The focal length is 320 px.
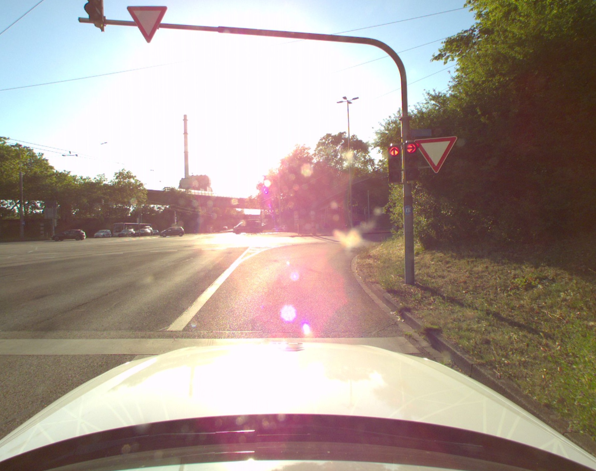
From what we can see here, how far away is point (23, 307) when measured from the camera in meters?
5.68

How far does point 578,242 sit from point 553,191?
1.07 metres

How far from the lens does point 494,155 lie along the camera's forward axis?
26.0 feet

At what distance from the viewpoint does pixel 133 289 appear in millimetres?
7358

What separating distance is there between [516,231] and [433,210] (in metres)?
2.67

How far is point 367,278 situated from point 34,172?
68.2 metres

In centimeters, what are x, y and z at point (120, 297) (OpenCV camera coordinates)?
(-383, 130, 656)

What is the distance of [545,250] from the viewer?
6.87 metres

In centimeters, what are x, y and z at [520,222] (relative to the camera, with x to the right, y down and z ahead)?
(486, -30, 744)

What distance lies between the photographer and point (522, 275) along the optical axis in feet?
20.2

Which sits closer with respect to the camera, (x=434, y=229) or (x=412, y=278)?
(x=412, y=278)

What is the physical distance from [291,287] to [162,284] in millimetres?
3400

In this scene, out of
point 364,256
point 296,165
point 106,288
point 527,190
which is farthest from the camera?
point 296,165

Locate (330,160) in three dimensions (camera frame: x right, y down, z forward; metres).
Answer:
(7.13, -17.42, 74.26)

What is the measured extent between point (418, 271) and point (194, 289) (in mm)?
5551

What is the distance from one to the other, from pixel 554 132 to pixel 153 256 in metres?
15.2

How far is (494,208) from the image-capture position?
8229 mm

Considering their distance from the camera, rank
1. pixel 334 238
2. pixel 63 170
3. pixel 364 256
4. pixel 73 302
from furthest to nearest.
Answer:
pixel 63 170
pixel 334 238
pixel 364 256
pixel 73 302

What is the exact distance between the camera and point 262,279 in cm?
850

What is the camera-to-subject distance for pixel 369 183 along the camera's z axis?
45155 millimetres

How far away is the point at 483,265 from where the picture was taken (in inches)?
289

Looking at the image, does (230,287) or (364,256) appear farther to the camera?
(364,256)

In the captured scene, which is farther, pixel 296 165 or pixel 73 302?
pixel 296 165
